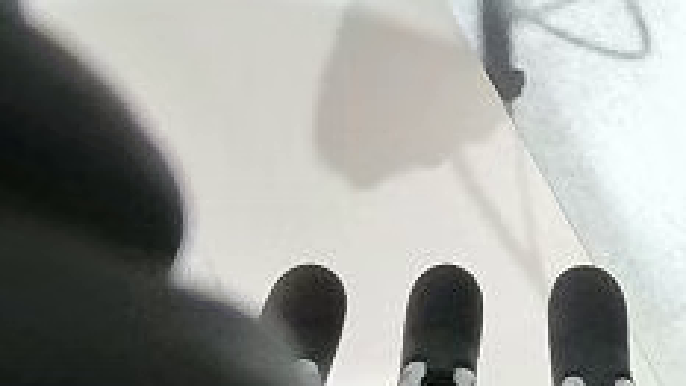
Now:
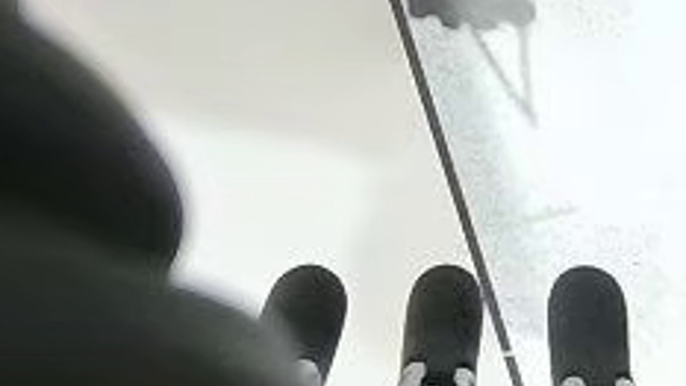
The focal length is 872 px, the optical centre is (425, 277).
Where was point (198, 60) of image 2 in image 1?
[383, 237]
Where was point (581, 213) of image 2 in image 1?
out of view
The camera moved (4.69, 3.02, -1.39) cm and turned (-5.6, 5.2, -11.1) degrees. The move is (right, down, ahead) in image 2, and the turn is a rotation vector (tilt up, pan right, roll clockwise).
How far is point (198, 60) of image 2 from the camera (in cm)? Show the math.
In image 1: (383, 237)
Lens distortion: small
Without the rotation = (383, 237) rotated by (5.6, -5.2, 11.1) degrees = (320, 135)
Shift in x = 320 − 198 = 122 px
Pixels from centre = 320 − 425 = -105 px
Depth = (focal length × move right − pixels from centre × move ahead) / shift = (872 × 4.69 − (-105) × (-1.39)) / 122 = (4089.68 − 145.95) / 122 = 3943.73 / 122 = 32.3 cm
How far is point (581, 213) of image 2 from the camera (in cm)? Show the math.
In image 1: out of view, so can't triangulate
Estimated depth ≈ 60.4 cm
